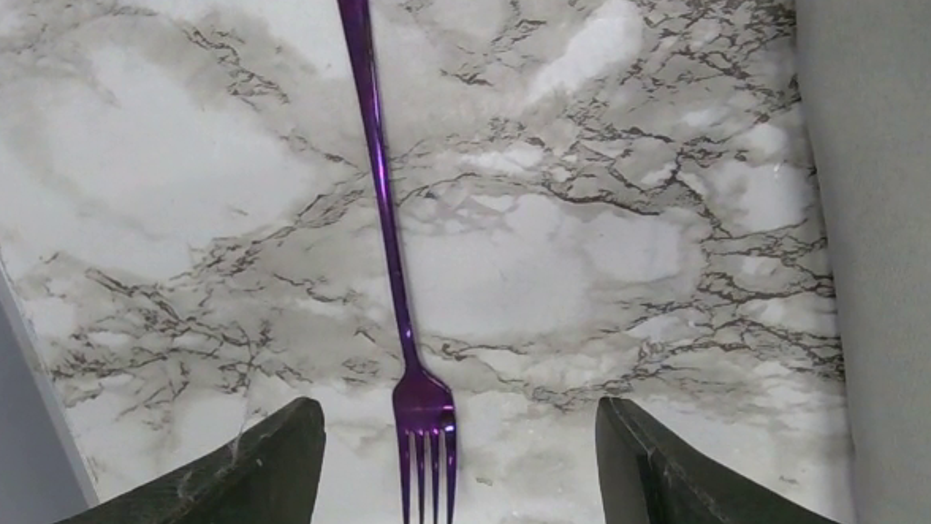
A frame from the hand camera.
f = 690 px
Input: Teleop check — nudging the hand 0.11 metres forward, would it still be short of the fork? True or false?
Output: False
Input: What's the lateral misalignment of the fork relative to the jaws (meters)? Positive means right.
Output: -0.020
